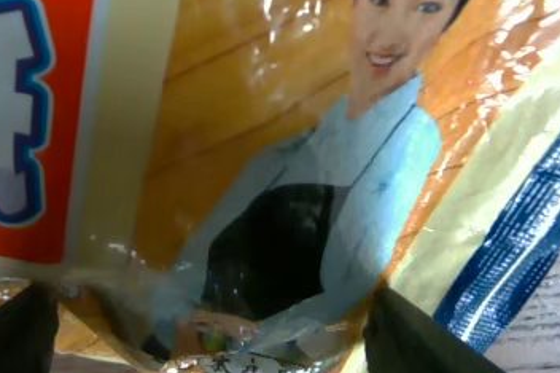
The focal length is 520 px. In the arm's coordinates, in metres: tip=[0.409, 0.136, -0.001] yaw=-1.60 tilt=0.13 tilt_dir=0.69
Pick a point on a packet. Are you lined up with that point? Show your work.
Packet: pixel (233, 86)
Spot straight below the gripper: (207, 314)
Offset right in the picture ≈ 0.005 m
Offset up in the picture ≈ 0.045 m
Picture right, in the arm's axes = (cos(yaw), sin(yaw)) = (cos(-1.60), sin(-1.60)) = (-0.029, -1.000)
Picture up, in the arm's axes = (-sin(yaw), cos(yaw)) = (1.000, -0.029)
Move = offset right × picture right + offset up × picture up = 0.005 × (-0.029, -1.000) + 0.045 × (1.000, -0.029) = (0.045, -0.006) m
New position = tip + move = (0.409, 0.136) + (0.045, -0.006) = (0.454, 0.130) m
Length of the move = √(0.045² + (-0.006)²) = 0.045 m
Lined up (within 0.02 m)? 0.045 ≥ 0.02, so no
